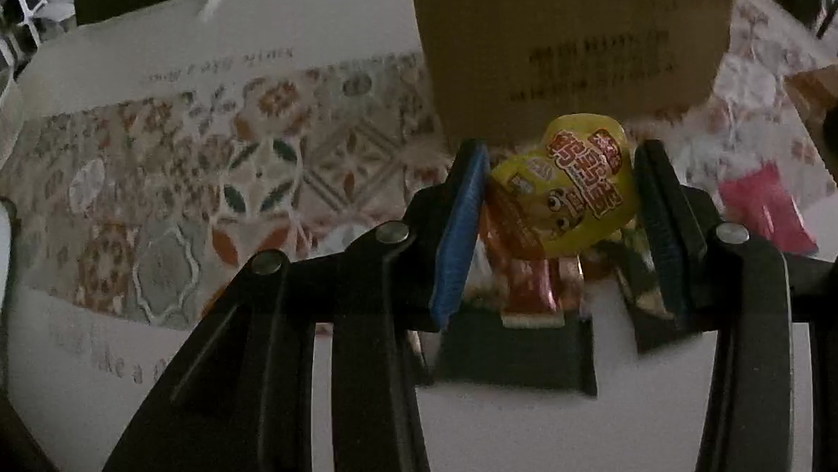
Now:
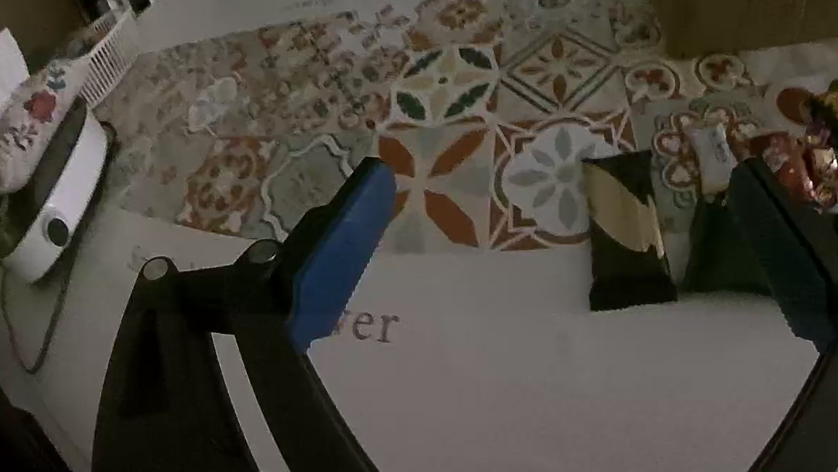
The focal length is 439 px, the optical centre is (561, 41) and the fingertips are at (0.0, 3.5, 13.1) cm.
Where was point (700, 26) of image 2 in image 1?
[469, 127]
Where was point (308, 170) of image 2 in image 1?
[163, 258]
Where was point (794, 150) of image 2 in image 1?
[541, 259]
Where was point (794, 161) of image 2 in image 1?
[535, 272]
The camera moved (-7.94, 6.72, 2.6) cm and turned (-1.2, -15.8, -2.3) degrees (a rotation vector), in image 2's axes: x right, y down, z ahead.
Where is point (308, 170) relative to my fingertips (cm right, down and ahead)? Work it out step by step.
In image 1: (163, 258)
Lens distortion: too large to triangulate
Estimated depth ≈ 26.7 cm
Right of the camera ≈ -18.1 cm
Down from the camera ≈ 9.3 cm
Offset = (right, down, depth) - fingertips = (-18.1, 9.3, 26.7) - (0.0, 3.5, 13.1) = (-18.1, 5.8, 13.6) cm
Between the fingers? no
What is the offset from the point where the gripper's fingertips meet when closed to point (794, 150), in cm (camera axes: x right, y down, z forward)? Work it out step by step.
In image 1: (541, 259)
Lens distortion: too large to triangulate
Estimated depth ≈ 21.3 cm
Right of the camera ≈ 13.0 cm
Down from the camera ≈ 6.1 cm
Offset = (right, down, depth) - fingertips = (13.0, 6.1, 21.3) - (0.0, 3.5, 13.1) = (13.0, 2.6, 8.2) cm
Between the fingers? no
